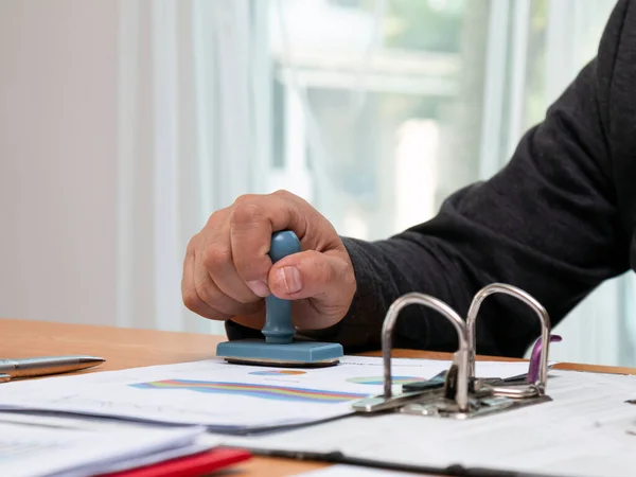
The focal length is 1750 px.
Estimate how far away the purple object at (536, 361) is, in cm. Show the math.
Edges: (557, 334), (527, 383)
Real span ≈ 3.0 cm
Apparent span = sqrt((557 - 527)^2 + (383 - 334)^2) = 57 px
Distance from the camera = focal length * real span / apparent span = 1750 * 3.0 / 57 = 92.1 cm
